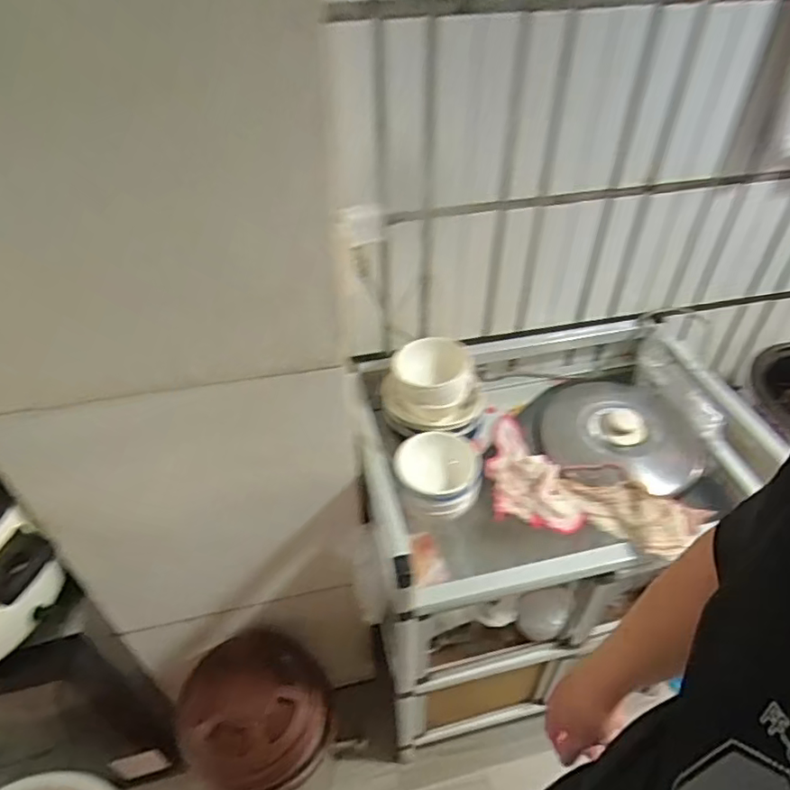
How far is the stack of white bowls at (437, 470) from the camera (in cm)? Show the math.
Edge pixels: (393, 471), (482, 471)
Real span: about 12.7 cm
Apparent span = 482 - 393 = 89 px
Focal length: about 570 px
Distance = focal length * real span / apparent span = 570 * 12.7 / 89 = 81.3 cm
